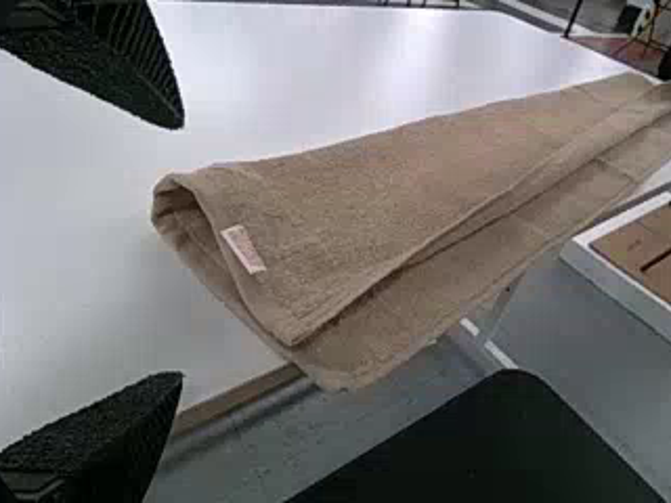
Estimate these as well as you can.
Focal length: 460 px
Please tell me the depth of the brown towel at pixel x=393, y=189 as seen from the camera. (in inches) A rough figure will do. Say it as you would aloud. fourteen inches
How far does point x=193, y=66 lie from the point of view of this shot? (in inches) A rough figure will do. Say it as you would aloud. nineteen inches
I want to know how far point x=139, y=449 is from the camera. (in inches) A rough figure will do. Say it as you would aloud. six inches
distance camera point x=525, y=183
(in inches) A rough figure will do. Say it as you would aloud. fifteen inches
